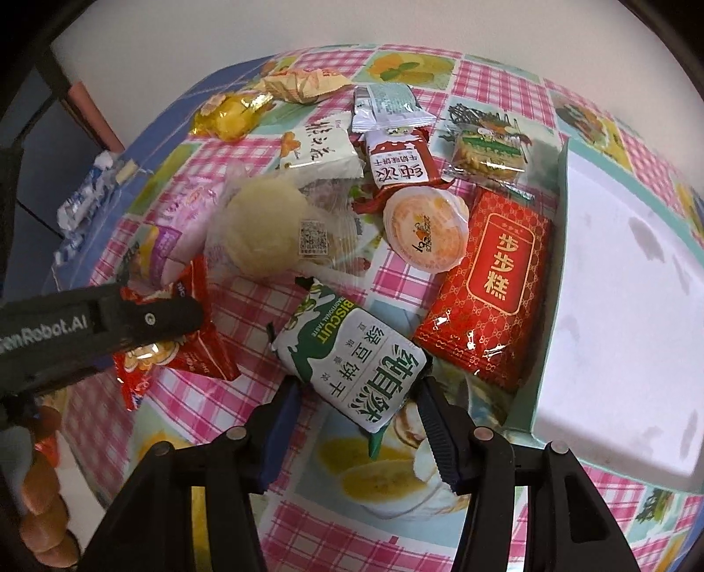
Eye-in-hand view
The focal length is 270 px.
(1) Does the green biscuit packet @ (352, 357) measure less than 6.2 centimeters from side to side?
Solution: yes
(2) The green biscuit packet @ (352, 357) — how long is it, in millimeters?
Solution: I make the green biscuit packet @ (352, 357) about 62 millimeters.
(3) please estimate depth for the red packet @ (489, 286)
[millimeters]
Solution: Depth: 128 millimeters.
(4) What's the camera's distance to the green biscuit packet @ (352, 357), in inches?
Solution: Maybe 4 inches.
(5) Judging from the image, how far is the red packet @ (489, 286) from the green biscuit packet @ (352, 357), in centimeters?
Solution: Best guess: 8 centimeters.
